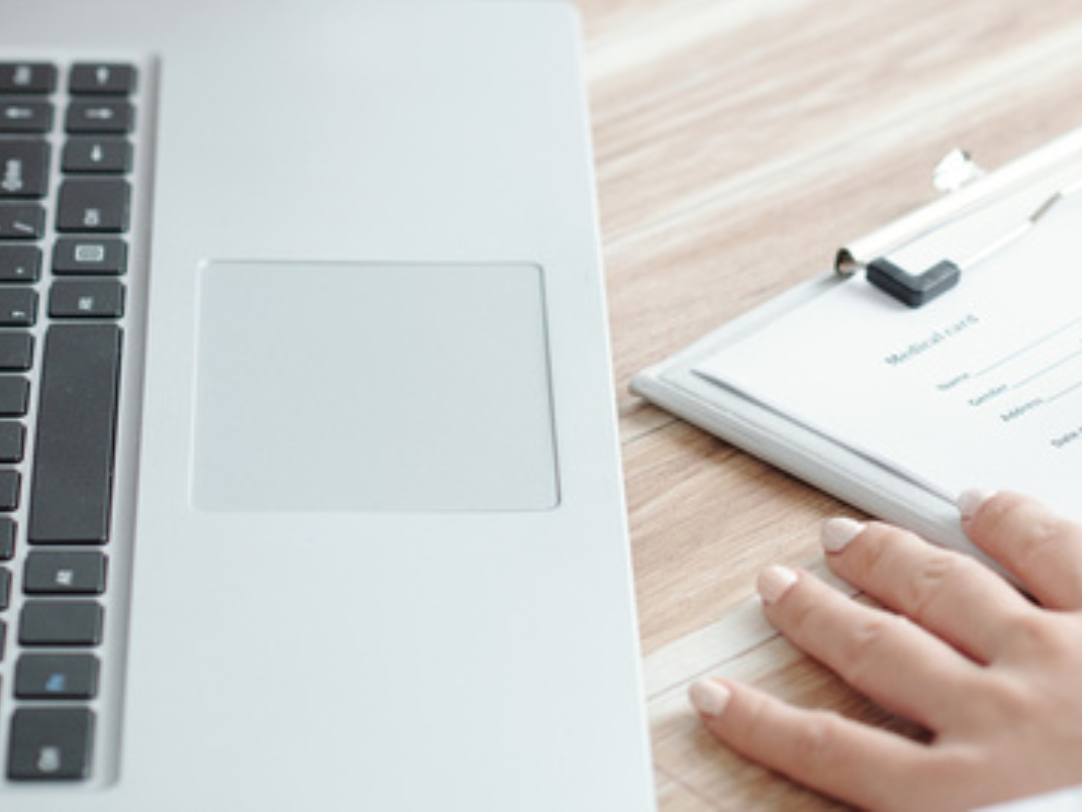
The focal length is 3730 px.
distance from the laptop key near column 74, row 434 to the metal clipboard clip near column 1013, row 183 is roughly 239mm
